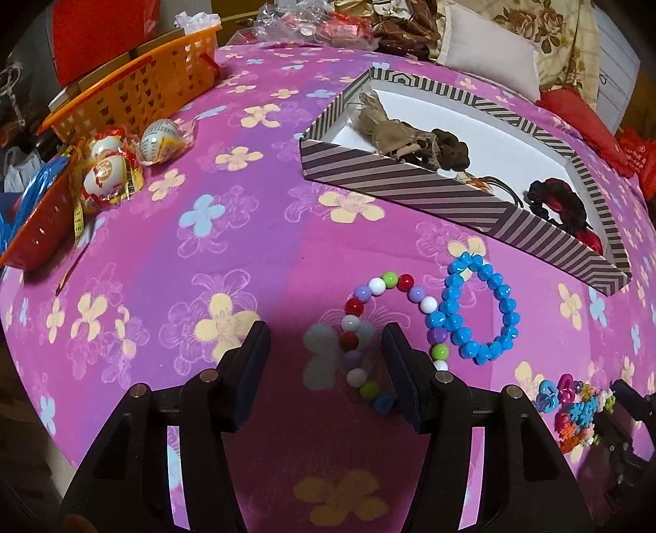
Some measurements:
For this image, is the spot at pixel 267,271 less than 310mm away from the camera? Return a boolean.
true
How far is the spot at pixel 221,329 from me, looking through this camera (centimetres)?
12.8cm
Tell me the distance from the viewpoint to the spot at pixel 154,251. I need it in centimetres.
15.5cm
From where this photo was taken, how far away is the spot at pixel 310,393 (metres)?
0.112m
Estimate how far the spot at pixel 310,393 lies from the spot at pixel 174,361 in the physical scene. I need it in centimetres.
7.8cm
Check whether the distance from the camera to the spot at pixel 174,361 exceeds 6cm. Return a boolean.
true
